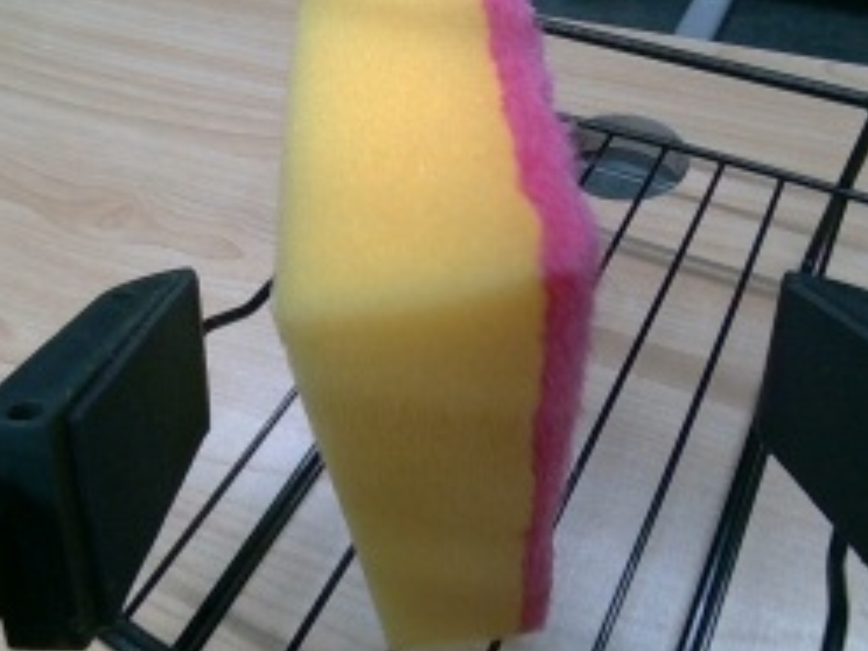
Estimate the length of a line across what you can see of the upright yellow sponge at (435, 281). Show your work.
Real span ≈ 2.9 cm
Opposite edges: (278, 281), (596, 281)
Apparent span = 596 - 278 = 318 px
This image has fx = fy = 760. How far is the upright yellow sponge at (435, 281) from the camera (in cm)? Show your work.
Distance from the camera = focal length * real span / apparent span = 760 * 2.9 / 318 = 6.9 cm
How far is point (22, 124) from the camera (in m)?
0.34
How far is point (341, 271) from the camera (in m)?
0.07
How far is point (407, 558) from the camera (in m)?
0.10
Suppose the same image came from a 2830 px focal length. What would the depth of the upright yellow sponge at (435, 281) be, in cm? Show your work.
Distance from the camera = focal length * real span / apparent span = 2830 * 2.9 / 318 = 25.8 cm
